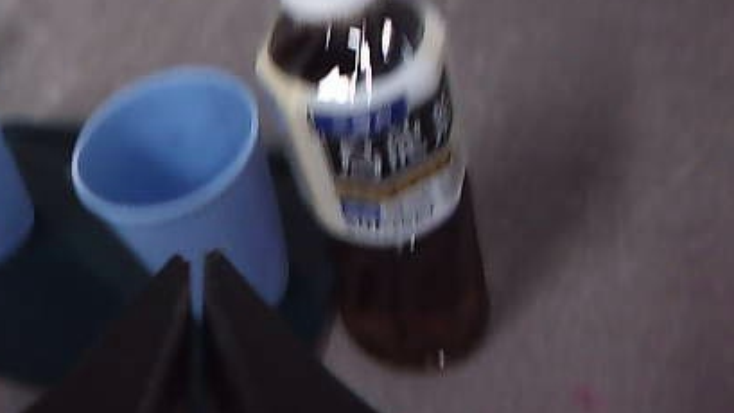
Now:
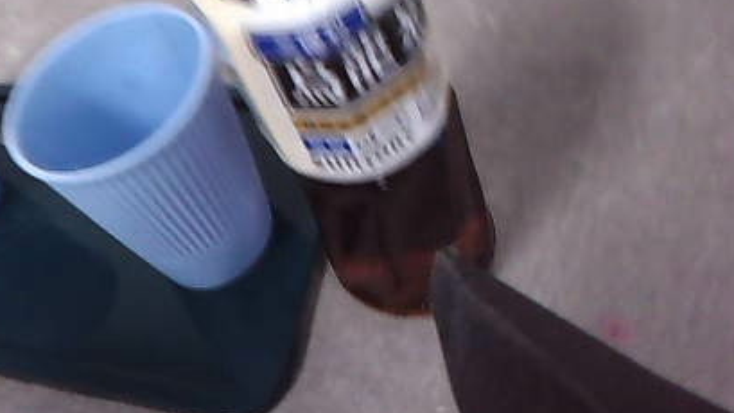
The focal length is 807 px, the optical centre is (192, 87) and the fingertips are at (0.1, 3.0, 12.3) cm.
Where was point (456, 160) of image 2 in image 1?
[465, 236]
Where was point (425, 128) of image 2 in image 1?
[444, 205]
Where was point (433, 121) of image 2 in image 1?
[451, 200]
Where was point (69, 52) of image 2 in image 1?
[128, 107]
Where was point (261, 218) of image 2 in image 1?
[280, 269]
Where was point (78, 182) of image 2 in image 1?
[133, 221]
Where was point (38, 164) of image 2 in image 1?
[98, 201]
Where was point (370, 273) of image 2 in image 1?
[380, 328]
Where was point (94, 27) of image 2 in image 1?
[152, 87]
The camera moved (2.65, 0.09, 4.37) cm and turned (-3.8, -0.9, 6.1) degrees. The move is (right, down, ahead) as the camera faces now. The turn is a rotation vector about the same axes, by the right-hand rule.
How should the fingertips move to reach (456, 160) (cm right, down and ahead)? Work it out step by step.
Same point in image 1: (465, 236)
Lens distortion: small
Without the rotation = (465, 236) rotated by (3.8, 0.9, -6.1) degrees = (488, 152)
Disparity in x = 488 - 456 = 32 px
Pixels from centre = 488 - 192 = 296 px
Depth = (focal length × move right - pixels from centre × move ahead) / disparity = (807 × 2.65 - 296 × 4.37) / 32 = (2138.55 - 1293.52) / 32 = 845.03 / 32 = 26.4 cm
Right of the camera = (x - centre x) × depth / focal length = (456 - 192) × 26.4 / 807 = 8.6 cm
Down from the camera = (y - centre y) × depth / focal length = (160 - 87) × 26.4 / 807 = 2.4 cm
Offset = (right, down, depth) - fingertips = (8.6, 2.4, 26.4) - (0.1, 3.0, 12.3) = (8.5, -0.6, 14.1) cm
Would closing now pinch that exact spot? no
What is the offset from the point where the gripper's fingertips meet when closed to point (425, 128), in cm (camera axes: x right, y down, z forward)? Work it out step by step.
Same point in image 1: (444, 205)
Lens distortion: small
Without the rotation = (444, 205) rotated by (3.8, 0.9, -6.1) degrees = (465, 123)
Disparity in x = 465 - 425 = 40 px
Pixels from centre = 465 - 192 = 273 px
Depth = (focal length × move right - pixels from centre × move ahead) / disparity = (807 × 2.65 - 273 × 4.37) / 40 = (2138.55 - 1193.01) / 40 = 945.54 / 40 = 23.6 cm
Right of the camera = (x - centre x) × depth / focal length = (425 - 192) × 23.6 / 807 = 6.8 cm
Down from the camera = (y - centre y) × depth / focal length = (128 - 87) × 23.6 / 807 = 1.2 cm
Offset = (right, down, depth) - fingertips = (6.8, 1.2, 23.6) - (0.1, 3.0, 12.3) = (6.7, -1.8, 11.3) cm
Would closing now pinch that exact spot? no
